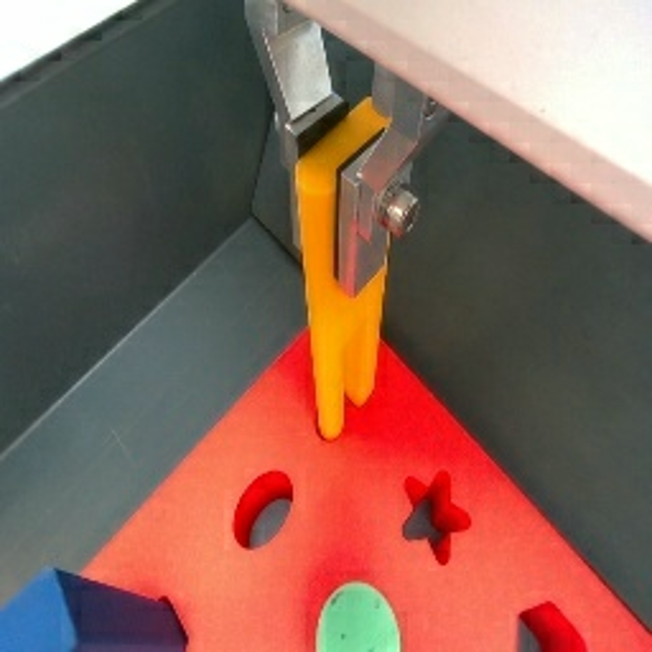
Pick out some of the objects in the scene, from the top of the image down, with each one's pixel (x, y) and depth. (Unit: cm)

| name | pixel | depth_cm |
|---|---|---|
| red shape sorter board | [350, 508] | 22.0 |
| blue plastic block | [57, 612] | 11.4 |

